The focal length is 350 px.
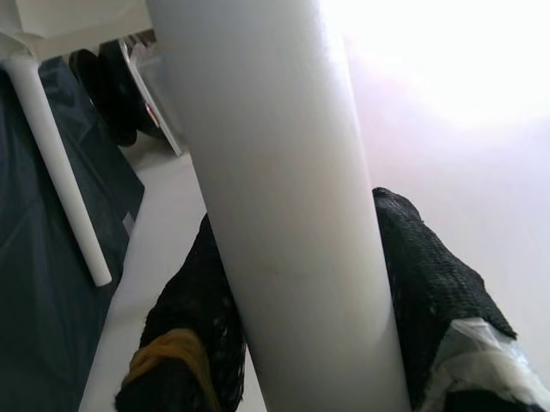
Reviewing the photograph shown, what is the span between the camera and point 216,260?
6.6 centimetres

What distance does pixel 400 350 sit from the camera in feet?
0.21

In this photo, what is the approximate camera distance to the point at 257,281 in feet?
0.19

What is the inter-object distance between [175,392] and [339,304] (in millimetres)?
33

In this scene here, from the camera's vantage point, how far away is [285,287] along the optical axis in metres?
0.06

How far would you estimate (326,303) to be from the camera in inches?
2.23

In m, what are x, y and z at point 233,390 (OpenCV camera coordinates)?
(-0.008, 0.034, 0.061)

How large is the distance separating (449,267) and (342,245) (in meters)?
0.02

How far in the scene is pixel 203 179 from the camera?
6.0 centimetres

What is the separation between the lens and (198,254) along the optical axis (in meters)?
0.07

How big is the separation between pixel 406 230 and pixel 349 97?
0.03 meters

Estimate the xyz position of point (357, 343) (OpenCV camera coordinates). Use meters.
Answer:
(0.014, 0.025, 0.058)

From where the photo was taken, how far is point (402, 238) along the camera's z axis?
6.7 cm

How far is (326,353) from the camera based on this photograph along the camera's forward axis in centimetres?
5.8

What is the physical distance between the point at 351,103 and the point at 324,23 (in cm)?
1.4

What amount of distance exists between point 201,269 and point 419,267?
0.04 meters

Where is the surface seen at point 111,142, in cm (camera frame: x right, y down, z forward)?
(-36.2, -12.3, 75.8)
